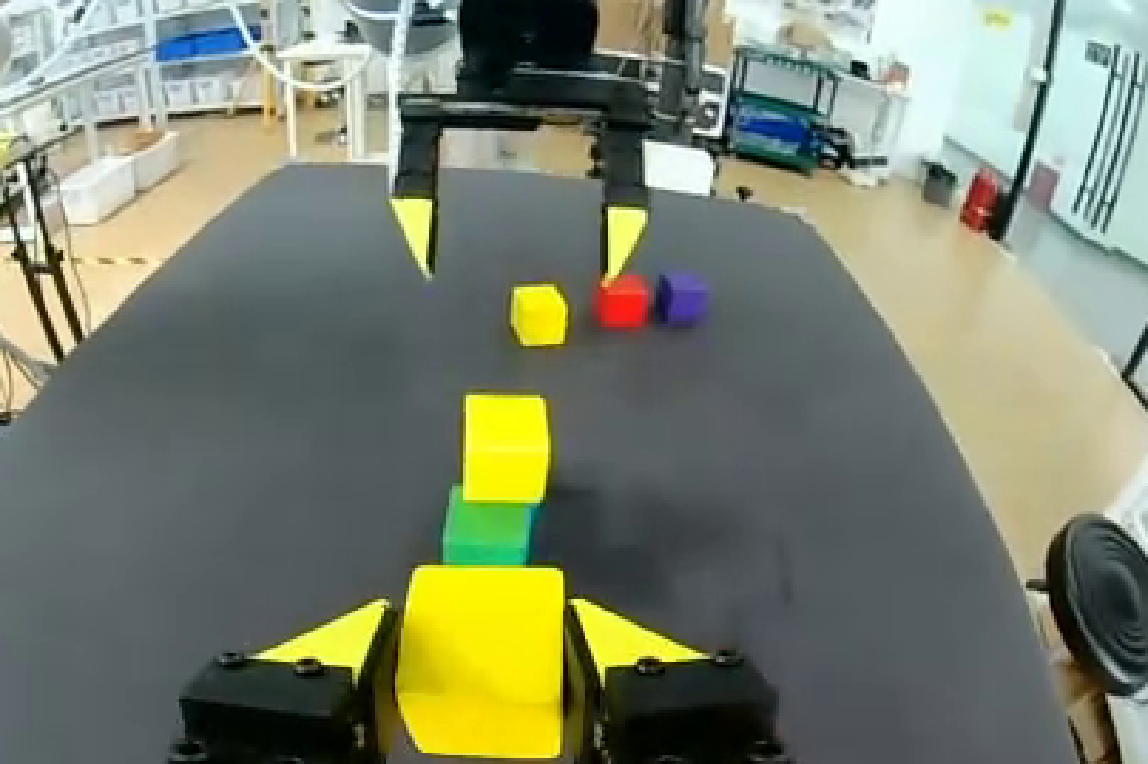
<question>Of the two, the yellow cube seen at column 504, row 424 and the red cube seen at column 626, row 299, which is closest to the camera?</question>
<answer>The yellow cube</answer>
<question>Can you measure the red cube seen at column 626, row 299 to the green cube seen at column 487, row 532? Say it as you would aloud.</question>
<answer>Two hundred sixty-three millimetres</answer>
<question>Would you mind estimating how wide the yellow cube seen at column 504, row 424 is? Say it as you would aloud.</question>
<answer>Thirty-one millimetres</answer>
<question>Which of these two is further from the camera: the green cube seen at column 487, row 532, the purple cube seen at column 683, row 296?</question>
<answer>The purple cube</answer>
